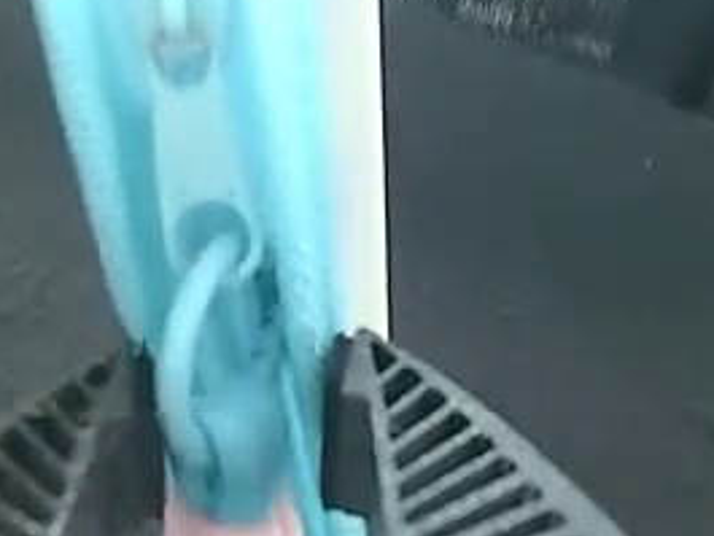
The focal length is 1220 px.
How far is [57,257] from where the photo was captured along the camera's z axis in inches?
13.73

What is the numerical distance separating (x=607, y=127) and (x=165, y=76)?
319 millimetres

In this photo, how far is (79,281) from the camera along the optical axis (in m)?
0.343

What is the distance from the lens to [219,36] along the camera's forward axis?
0.119 m

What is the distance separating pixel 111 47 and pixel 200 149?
1.4cm

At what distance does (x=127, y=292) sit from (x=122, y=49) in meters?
0.027

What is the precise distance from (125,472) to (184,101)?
3.8 cm

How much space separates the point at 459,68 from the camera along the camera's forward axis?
43.7cm

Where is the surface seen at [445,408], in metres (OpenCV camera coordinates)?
(0.008, 0.013, 0.116)

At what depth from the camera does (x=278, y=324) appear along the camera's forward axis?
0.437 ft

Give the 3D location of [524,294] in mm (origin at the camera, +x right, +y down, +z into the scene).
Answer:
(48, 8, 357)

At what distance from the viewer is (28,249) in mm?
350

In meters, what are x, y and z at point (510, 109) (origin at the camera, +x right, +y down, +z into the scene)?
(0.053, -0.055, 0.423)

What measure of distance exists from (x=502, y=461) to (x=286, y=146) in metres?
0.037

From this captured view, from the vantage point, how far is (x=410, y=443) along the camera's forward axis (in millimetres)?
111

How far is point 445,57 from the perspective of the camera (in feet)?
1.443

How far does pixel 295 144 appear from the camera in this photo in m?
0.122

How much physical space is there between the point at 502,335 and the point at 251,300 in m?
0.223
